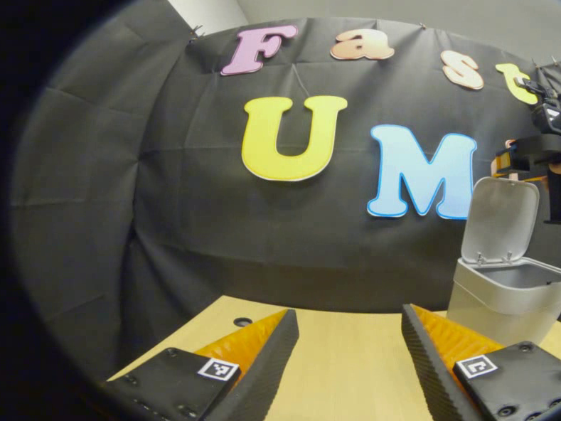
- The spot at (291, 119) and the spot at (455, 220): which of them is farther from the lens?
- The spot at (291, 119) is farther.
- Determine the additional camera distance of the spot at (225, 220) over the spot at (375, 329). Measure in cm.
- The gap is 18.1 cm.
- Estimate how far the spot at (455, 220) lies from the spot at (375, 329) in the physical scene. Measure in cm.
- They're about 45.4 cm apart.
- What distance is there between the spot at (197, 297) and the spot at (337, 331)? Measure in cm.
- Somewhere around 55.5 cm.
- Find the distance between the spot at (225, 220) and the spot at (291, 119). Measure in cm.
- Best guess: 41.7 cm.
